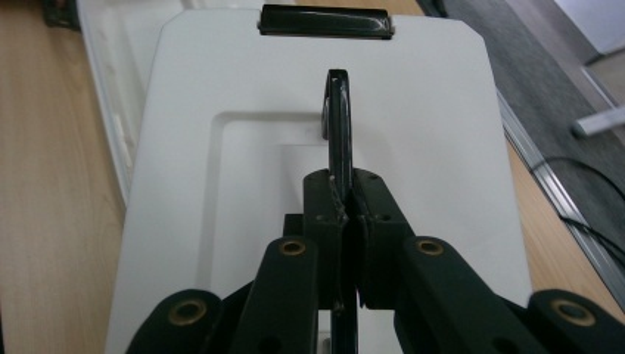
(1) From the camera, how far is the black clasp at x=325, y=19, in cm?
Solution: I'd say 16.5 cm.
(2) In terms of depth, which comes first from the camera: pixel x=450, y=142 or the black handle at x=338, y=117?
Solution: Should be the black handle at x=338, y=117.
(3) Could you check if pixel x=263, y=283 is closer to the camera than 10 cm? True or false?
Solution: True.
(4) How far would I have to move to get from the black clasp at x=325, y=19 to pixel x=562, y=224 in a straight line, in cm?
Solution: Looks like 42.3 cm.
